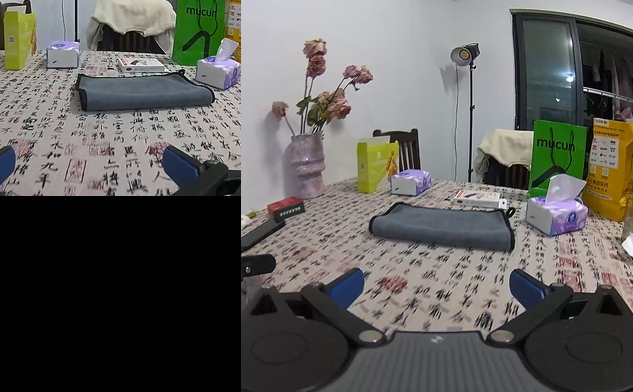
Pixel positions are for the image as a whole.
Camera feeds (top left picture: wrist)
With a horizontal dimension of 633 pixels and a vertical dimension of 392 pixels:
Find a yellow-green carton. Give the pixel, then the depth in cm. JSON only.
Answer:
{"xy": [19, 41], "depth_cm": 63.3}

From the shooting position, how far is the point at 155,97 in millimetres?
467

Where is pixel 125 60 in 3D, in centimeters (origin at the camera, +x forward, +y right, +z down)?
(73.1, 1.7, -11.7)

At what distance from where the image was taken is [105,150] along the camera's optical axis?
0.33 metres

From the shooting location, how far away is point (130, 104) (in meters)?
0.45

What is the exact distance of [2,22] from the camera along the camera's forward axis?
0.98 m

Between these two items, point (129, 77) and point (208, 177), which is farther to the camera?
point (129, 77)

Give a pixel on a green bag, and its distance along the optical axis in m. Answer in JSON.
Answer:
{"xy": [199, 30], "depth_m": 0.779}

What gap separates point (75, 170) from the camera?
0.941 ft

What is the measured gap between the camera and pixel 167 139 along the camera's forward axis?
0.37m

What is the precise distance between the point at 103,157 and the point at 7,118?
203 millimetres

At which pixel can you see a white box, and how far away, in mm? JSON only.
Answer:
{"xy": [140, 65], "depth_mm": 697}

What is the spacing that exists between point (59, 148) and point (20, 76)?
367 millimetres

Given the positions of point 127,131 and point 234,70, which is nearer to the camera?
point 127,131

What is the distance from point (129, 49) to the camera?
1671 millimetres

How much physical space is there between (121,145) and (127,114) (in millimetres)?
106

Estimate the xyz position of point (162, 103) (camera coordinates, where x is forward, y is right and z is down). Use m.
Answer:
(0.471, 0.086, 0.011)

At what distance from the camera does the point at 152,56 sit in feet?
3.06

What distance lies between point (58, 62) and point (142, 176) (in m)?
0.50

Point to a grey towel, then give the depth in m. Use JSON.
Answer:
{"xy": [140, 93], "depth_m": 0.469}

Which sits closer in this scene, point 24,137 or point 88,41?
point 24,137
